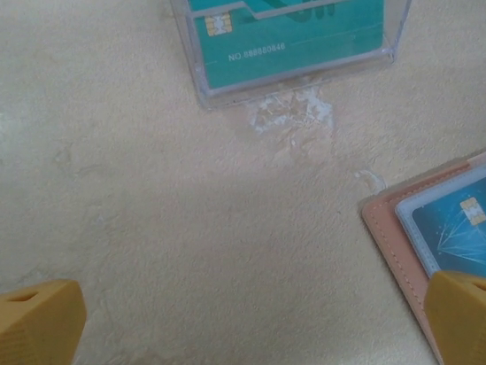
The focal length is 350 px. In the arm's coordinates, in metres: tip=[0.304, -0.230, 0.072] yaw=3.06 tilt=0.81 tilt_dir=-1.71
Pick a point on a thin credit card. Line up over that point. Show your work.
Thin credit card: pixel (470, 224)
Going straight down, the gripper lands at: (241, 291)
Offset right in the picture ≈ 0.097 m
Offset up in the picture ≈ 0.028 m
Picture right, in the arm's axes = (cos(yaw), sin(yaw)) = (cos(3.06), sin(3.06)) = (-0.997, 0.082)
Picture up, in the arm's axes = (-sin(yaw), cos(yaw)) = (-0.082, -0.997)
Move = offset right × picture right + offset up × picture up = 0.097 × (-0.997, 0.082) + 0.028 × (-0.082, -0.997) = (-0.099, -0.020) m
New position = tip + move = (0.304, -0.230) + (-0.099, -0.020) = (0.205, -0.250) m
Distance to move = √((-0.099)² + (-0.020)²) = 0.101 m
Lined up before the move (within 0.02 m)? 0.101 ≥ 0.02, so no
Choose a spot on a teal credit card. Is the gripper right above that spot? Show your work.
Teal credit card: pixel (244, 47)
Going straight down, the gripper lands at: (241, 291)
Offset right in the picture ≈ -0.002 m
Offset up in the picture ≈ 0.103 m
Picture right, in the arm's axes = (cos(yaw), sin(yaw)) = (cos(3.06), sin(3.06)) = (-0.997, 0.082)
Picture up, in the arm's axes = (-sin(yaw), cos(yaw)) = (-0.082, -0.997)
Move = offset right × picture right + offset up × picture up = -0.002 × (-0.997, 0.082) + 0.103 × (-0.082, -0.997) = (-0.006, -0.103) m
New position = tip + move = (0.304, -0.230) + (-0.006, -0.103) = (0.298, -0.333) m
Distance to move = √((-0.006)² + (-0.103)²) = 0.103 m
Lined up (within 0.02 m)? 0.103 ≥ 0.02, so no
